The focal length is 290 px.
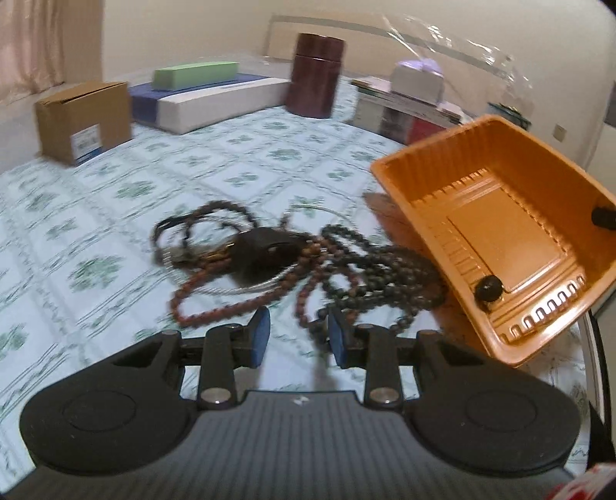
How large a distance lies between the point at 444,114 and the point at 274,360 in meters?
0.514

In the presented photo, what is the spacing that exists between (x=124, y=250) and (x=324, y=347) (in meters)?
0.177

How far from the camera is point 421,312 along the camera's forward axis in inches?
8.12

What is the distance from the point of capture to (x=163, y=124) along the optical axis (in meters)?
0.422

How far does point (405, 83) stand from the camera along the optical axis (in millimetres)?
449

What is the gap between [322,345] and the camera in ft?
0.573

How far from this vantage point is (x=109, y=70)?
33.41 inches

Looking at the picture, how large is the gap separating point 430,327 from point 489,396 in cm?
15.6

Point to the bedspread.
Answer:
(116, 215)

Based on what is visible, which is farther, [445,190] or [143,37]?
[143,37]

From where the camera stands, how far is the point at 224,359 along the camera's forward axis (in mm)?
77

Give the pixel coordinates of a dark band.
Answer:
[266, 250]

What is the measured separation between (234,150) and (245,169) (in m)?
0.064

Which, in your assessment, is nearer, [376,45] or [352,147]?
[352,147]

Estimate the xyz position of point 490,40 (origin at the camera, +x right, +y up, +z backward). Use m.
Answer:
(1.079, 1.150, -1.042)

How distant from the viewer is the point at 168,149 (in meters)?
0.369

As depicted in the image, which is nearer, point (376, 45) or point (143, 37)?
point (143, 37)

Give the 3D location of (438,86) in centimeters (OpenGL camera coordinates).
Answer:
(25.4, 28.8, -42.5)

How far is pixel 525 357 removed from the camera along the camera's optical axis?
0.128 metres
